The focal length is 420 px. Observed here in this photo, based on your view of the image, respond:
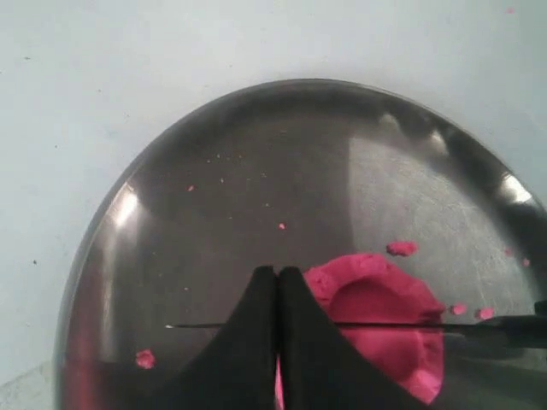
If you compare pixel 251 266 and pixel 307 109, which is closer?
pixel 251 266

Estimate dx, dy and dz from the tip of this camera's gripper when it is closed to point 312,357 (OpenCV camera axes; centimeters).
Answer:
(0.5, -0.2, -4.6)

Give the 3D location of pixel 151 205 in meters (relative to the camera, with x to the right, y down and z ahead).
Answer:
(-0.054, 0.009, 0.187)

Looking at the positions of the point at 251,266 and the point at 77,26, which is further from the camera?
the point at 77,26

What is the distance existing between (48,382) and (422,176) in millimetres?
208

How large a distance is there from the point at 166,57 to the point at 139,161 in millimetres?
77

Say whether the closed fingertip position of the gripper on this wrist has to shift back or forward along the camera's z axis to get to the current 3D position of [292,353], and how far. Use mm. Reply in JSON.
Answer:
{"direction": "back", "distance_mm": 44}

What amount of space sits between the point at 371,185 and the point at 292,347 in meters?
0.168

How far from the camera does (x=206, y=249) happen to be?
191 mm

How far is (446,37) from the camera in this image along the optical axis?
0.316 m

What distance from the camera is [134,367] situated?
0.163 metres

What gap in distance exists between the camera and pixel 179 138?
0.199 m

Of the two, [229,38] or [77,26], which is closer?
[77,26]

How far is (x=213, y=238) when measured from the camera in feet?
0.638

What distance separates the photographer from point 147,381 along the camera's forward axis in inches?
6.39

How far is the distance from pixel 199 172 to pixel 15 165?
7.9 centimetres

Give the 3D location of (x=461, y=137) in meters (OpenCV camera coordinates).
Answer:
(0.113, -0.029, 0.254)

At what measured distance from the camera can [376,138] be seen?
0.811ft

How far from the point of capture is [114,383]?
0.516 feet

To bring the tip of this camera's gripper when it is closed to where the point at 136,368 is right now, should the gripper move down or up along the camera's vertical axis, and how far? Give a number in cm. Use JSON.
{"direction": "down", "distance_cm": 3.8}

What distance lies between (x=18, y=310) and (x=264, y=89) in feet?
0.490

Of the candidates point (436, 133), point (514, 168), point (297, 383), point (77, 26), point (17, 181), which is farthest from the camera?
point (514, 168)

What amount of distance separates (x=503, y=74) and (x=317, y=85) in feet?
0.553

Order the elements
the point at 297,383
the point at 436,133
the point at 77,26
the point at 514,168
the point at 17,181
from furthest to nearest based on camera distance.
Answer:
the point at 514,168, the point at 436,133, the point at 77,26, the point at 17,181, the point at 297,383

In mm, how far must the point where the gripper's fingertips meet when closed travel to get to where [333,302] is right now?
55

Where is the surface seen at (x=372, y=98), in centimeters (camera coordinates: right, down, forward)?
(5.8, -5.1, 24.7)

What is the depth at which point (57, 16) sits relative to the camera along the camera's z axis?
22.5 cm
